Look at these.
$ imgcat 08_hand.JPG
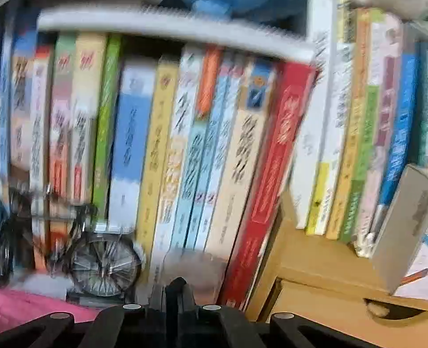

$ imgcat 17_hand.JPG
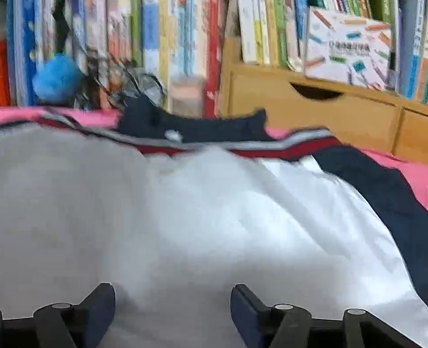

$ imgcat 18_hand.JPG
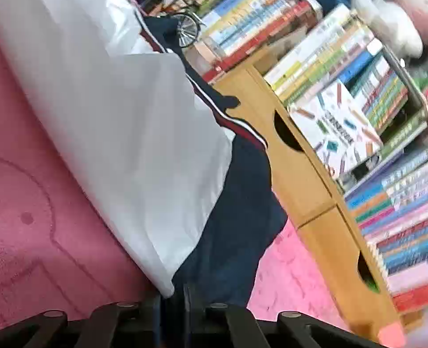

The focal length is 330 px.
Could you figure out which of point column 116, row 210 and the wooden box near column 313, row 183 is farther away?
The wooden box near column 313, row 183.
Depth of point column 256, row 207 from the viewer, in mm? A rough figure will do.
274 millimetres.
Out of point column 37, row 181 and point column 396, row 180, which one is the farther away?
Point column 396, row 180.
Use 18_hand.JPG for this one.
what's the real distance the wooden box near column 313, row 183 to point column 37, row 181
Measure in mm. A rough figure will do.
398 millimetres.
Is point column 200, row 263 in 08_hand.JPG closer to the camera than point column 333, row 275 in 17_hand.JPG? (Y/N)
N.
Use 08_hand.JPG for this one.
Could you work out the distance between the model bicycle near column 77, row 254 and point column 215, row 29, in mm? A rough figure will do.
213 millimetres.
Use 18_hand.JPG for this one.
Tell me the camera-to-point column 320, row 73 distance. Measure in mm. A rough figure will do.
522 millimetres.
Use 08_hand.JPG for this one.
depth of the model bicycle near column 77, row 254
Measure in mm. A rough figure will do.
268 millimetres.
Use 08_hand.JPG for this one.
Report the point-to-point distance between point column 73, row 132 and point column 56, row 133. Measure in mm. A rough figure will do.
14 millimetres.
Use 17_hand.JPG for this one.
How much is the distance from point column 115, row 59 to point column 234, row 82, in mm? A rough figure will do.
196 millimetres.
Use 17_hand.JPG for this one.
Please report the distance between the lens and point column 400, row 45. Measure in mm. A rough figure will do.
409 millimetres.
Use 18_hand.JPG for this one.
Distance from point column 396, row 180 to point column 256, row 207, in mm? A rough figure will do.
302 millimetres.
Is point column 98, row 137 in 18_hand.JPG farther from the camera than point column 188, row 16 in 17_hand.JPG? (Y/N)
N.
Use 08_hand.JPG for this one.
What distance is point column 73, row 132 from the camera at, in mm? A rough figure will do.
244 millimetres.
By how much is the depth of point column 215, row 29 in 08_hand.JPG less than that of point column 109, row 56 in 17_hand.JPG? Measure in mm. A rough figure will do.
283 millimetres.
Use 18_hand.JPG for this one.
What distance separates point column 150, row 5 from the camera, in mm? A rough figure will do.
549 millimetres.
